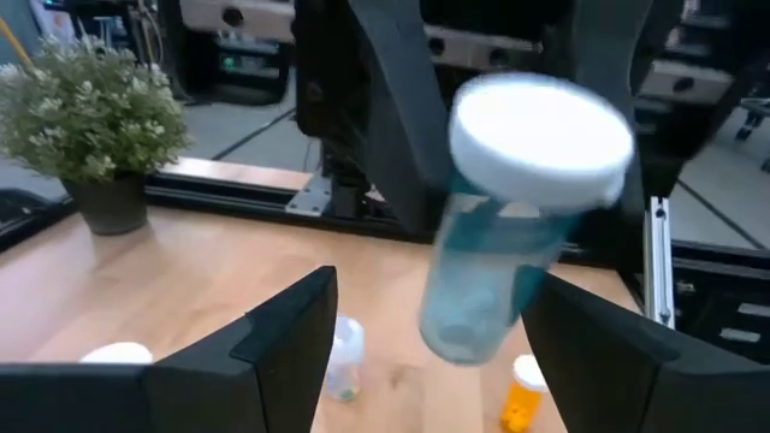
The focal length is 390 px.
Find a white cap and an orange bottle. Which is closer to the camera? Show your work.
White cap: pixel (542, 137), depth: about 5.3 cm
Orange bottle: pixel (527, 389), depth: about 26.8 cm
Compare the depths: 5.3 < 26.8
Closer to the camera: white cap
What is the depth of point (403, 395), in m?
0.315
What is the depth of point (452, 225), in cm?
6.3
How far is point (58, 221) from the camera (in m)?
0.499
